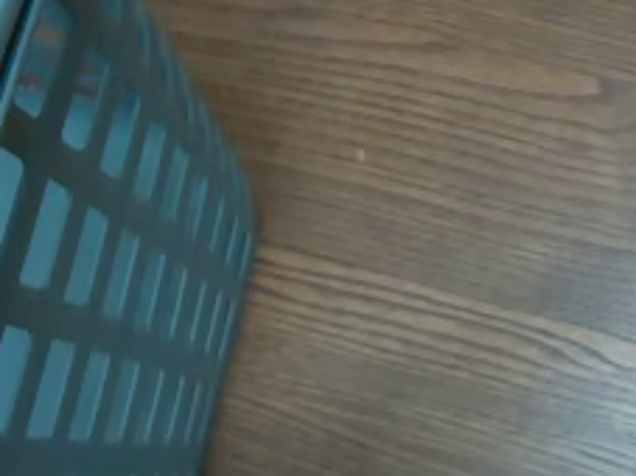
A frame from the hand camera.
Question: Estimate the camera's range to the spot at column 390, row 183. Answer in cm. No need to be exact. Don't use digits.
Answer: Forty-five centimetres.

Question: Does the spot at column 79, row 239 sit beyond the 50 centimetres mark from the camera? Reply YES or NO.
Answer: NO.

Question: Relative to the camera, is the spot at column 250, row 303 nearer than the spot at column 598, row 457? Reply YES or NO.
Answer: NO.

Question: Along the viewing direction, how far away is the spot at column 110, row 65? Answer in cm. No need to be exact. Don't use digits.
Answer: Twenty-eight centimetres.

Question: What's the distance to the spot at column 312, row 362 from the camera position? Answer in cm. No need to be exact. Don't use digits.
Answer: Forty-four centimetres.

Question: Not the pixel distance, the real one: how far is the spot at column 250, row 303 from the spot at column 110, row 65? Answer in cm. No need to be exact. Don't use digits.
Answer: Twenty centimetres.

